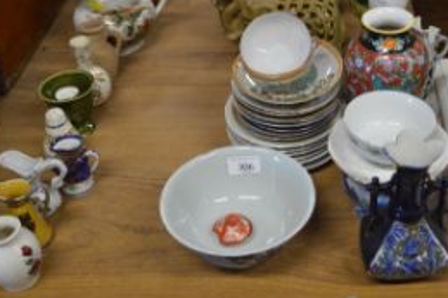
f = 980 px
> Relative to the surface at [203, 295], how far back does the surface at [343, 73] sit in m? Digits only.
0.19
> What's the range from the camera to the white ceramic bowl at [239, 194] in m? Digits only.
1.27
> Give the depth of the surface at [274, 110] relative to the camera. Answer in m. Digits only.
1.28
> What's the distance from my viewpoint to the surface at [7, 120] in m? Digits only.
1.39
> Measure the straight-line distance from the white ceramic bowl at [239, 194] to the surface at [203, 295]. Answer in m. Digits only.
0.16
